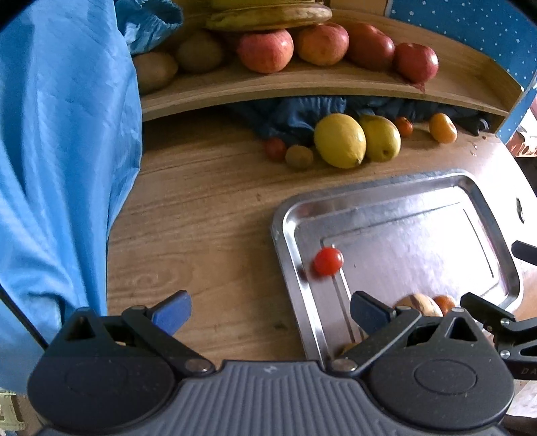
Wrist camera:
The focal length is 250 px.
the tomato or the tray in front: The tomato.
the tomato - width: 27mm.
